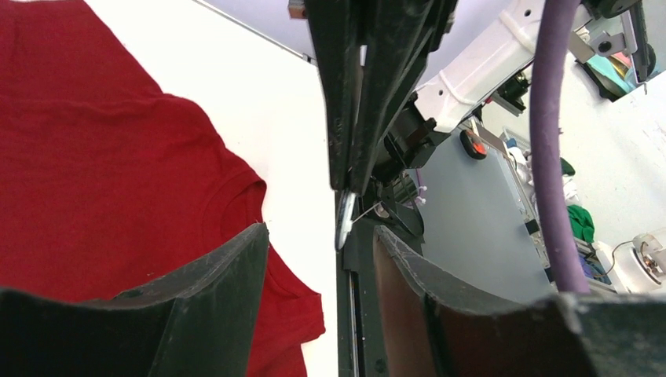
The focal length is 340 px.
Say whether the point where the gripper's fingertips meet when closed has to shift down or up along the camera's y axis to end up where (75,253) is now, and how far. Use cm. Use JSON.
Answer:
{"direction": "down", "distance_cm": 3.4}

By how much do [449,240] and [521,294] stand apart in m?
0.18

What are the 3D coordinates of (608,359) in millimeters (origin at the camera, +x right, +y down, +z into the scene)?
(24, 15, 30)

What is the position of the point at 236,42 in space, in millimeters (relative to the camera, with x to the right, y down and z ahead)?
(-159, -252, 564)

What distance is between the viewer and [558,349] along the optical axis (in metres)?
0.03

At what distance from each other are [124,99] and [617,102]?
260.1 centimetres

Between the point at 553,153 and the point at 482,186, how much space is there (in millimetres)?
749

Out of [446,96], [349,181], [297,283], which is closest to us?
[349,181]

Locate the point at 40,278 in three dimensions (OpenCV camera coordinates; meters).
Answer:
(-0.226, 0.067, 0.261)

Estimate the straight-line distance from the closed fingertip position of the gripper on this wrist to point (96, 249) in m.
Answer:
0.25

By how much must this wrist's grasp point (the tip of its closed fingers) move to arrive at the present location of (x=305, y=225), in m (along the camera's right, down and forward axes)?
(-0.027, 0.026, 0.289)

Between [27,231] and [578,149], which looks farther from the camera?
[578,149]

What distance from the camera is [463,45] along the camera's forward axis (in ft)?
2.36

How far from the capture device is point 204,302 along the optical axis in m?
0.07

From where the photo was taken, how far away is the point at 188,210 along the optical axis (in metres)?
0.36

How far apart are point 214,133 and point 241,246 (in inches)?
13.48

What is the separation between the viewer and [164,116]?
39.9 centimetres

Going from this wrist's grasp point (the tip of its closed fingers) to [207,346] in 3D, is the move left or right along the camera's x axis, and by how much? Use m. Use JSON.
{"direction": "left", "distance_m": 0.023}

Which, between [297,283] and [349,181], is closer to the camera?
[349,181]

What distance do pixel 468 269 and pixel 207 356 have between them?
575 millimetres

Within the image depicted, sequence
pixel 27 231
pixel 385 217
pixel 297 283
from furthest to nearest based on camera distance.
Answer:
1. pixel 385 217
2. pixel 297 283
3. pixel 27 231

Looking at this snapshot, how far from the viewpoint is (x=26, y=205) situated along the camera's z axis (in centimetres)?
28.2

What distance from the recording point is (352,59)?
0.417 feet

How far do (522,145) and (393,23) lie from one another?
1183 millimetres

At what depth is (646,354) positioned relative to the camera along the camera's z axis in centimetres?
3.0

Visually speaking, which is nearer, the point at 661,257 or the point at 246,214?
the point at 246,214

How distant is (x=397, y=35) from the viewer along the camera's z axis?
0.380 ft
